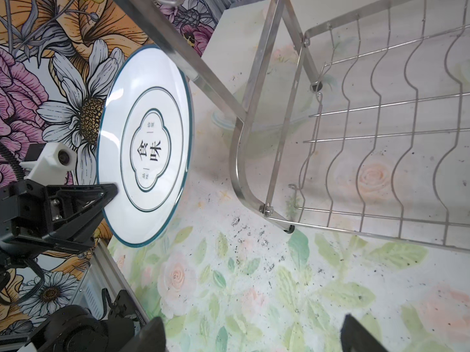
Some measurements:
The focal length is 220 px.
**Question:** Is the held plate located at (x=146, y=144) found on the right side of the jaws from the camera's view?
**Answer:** nope

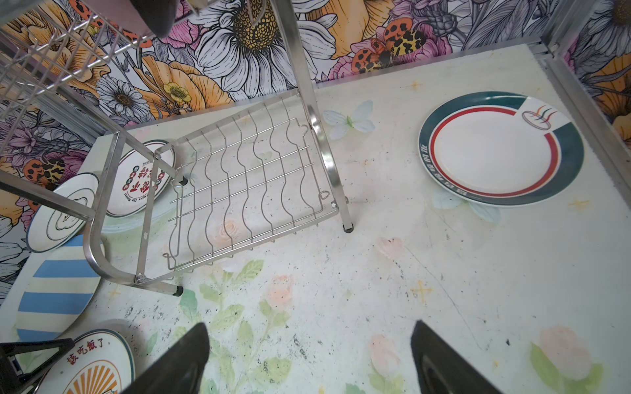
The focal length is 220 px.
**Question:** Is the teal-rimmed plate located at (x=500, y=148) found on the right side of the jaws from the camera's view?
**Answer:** yep

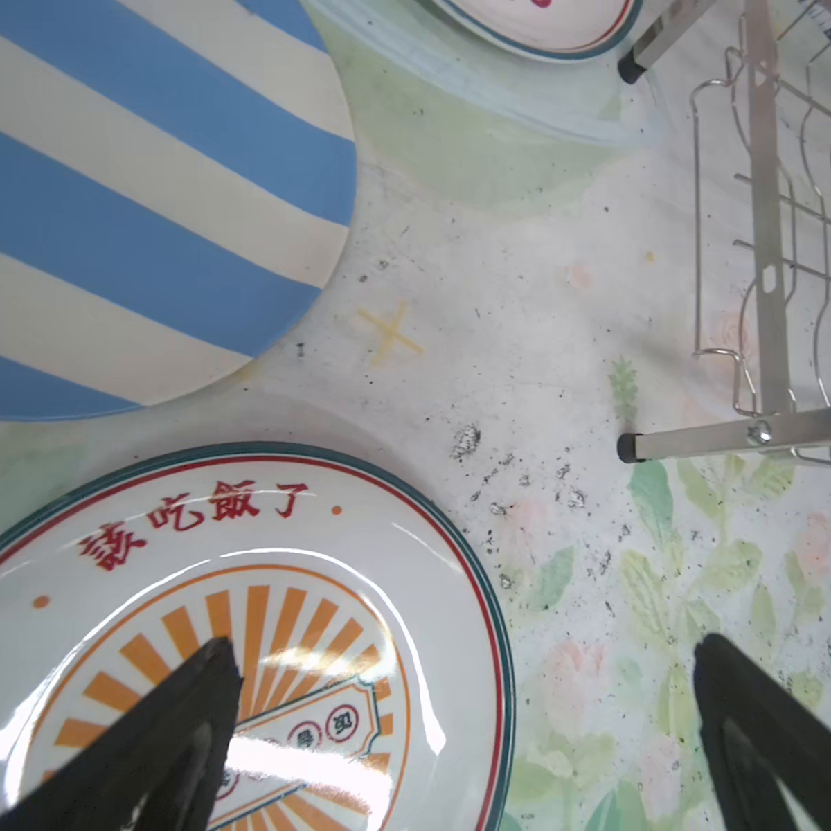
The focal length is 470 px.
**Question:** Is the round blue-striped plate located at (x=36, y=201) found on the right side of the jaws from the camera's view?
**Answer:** nope

